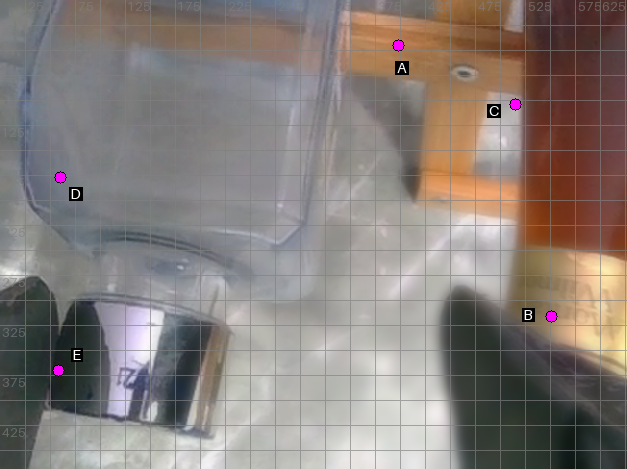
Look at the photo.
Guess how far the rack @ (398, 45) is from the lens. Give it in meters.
0.209 meters from the camera.
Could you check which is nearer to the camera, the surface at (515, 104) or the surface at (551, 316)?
Should be the surface at (551, 316).
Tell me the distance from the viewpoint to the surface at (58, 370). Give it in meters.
Depth: 0.135 meters.
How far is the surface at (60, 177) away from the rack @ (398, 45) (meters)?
0.109 meters
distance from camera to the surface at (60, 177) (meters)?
0.134 meters from the camera.
